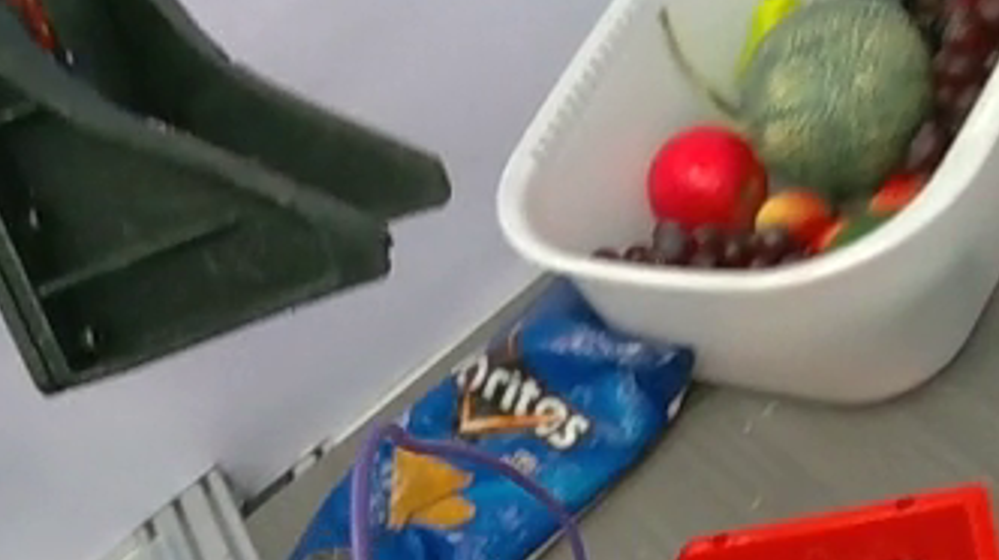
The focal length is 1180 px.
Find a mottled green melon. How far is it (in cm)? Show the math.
Location: (831, 85)
Opposite edges: (781, 24), (895, 168)
Size in pixels = sqrt((895 - 781)^2 + (168 - 24)^2) = 184 px
Physical size: about 11.1 cm
Depth = focal length * physical size / size in pixels = 1180 * 11.1 / 184 = 71.2 cm
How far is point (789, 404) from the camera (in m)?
0.71
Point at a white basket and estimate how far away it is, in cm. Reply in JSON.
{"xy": [922, 290], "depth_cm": 59.8}
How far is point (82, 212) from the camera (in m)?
0.27
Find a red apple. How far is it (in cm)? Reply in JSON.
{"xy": [705, 176], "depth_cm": 76.3}
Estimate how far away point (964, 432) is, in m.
0.63
